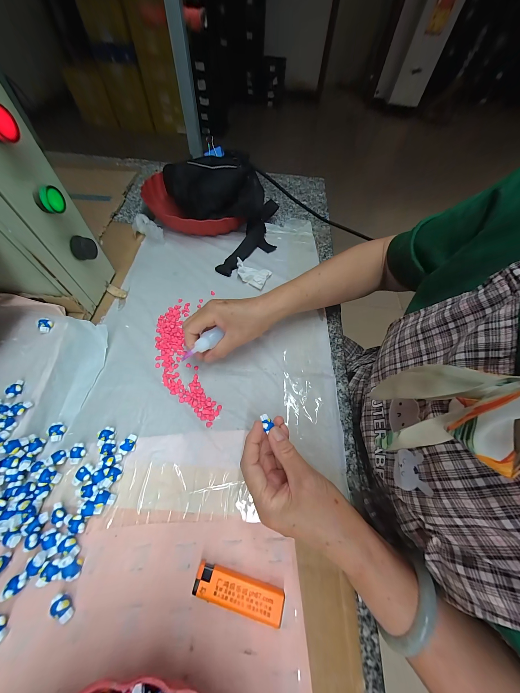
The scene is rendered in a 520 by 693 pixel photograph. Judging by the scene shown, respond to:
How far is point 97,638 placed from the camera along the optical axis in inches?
7.57

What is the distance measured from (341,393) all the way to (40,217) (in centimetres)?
44.0

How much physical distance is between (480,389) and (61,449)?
41.0 cm

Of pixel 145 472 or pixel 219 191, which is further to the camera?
pixel 219 191

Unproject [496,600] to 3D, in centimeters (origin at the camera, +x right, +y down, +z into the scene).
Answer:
(14.6, 15.8, 14.0)

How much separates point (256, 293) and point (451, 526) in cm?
36.1

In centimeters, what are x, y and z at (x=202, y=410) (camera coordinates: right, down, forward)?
(-7.4, 8.2, 29.1)

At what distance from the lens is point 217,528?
232 mm

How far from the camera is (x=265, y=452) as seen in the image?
0.25m

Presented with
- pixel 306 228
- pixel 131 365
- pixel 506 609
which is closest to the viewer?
pixel 506 609

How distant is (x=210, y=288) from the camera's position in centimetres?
40.3

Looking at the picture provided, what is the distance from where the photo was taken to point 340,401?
31.8 centimetres

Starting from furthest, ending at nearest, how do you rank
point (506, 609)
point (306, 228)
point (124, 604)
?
point (306, 228) → point (124, 604) → point (506, 609)

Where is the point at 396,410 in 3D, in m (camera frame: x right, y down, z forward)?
(0.139, 0.066, 0.230)

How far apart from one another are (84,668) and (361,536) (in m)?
0.25

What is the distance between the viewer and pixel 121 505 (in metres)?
0.24

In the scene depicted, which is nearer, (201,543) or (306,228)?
(201,543)

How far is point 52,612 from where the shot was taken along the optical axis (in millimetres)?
191

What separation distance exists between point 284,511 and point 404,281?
0.34m

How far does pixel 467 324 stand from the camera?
197 mm

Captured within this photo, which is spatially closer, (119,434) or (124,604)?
(124,604)

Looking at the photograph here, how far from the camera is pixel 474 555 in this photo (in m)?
0.15

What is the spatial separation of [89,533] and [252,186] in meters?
0.59
